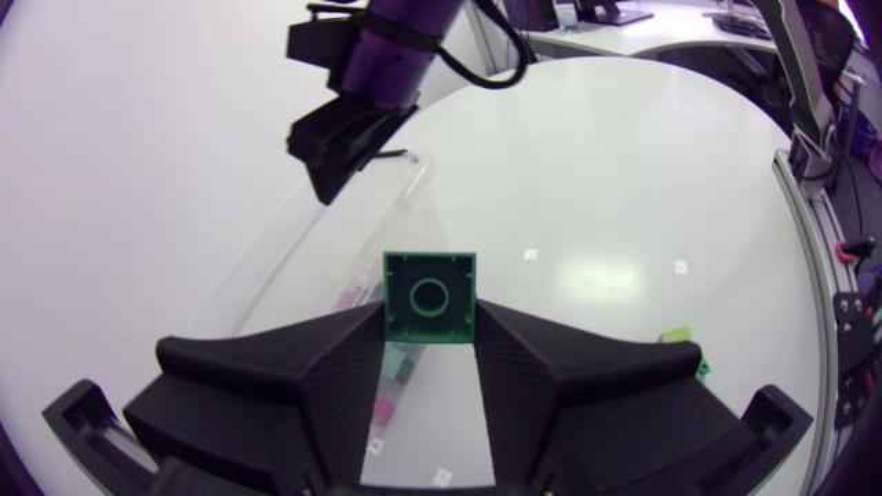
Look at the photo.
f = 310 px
The real width of the larger green brick @ [427, 277] is roughly 1.2 inches.
Seen from the camera, the larger green brick @ [427, 277] lies at a depth of 4.0 inches.
